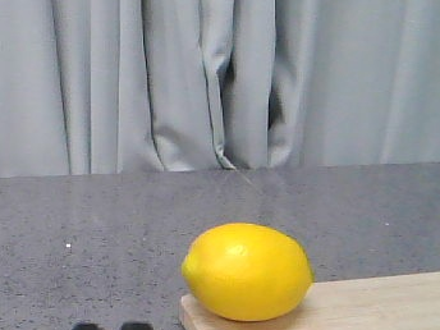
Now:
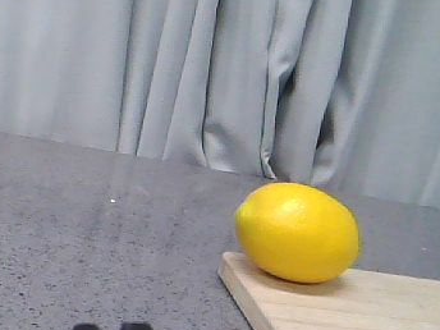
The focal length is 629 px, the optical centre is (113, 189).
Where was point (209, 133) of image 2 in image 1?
[159, 136]
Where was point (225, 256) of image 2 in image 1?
[183, 302]
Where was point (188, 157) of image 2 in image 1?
[143, 164]
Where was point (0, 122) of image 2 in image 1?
out of view
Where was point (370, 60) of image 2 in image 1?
[305, 34]
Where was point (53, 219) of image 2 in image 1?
[7, 288]
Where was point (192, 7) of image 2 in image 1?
[115, 17]
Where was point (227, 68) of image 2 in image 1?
[163, 70]
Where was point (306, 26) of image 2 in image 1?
[234, 12]
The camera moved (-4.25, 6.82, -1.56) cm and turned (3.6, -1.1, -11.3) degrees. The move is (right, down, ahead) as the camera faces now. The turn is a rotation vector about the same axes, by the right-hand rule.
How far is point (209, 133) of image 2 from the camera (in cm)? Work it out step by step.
Match in image 1: (159, 136)
Lens distortion: small
Without the rotation = (159, 136) rotated by (-3.6, 1.1, 11.3) degrees = (177, 187)
Disparity in y = 187 - 133 = 54 px
Pixels from centre = 187 - 189 = -2 px
Depth = (focal length · move down - pixels from centre · move ahead) / disparity = (629 · 6.82 - (-2) · (-1.56)) / 54 = (4289.78 - 3.12) / 54 = 4286.66 / 54 = 79.4 cm
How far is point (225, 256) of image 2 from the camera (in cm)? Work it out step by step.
Match in image 1: (183, 302)
Lens distortion: small
Without the rotation = (183, 302) rotated by (-3.6, 1.1, 11.3) degrees = (168, 356)
Disparity in y = 356 - 256 = 100 px
Pixels from centre = 356 - 189 = 167 px
Depth = (focal length · move down - pixels from centre · move ahead) / disparity = (629 · 6.82 - 167 · (-1.56)) / 100 = (4289.78 - (-260.52)) / 100 = 4550.3 / 100 = 45.5 cm
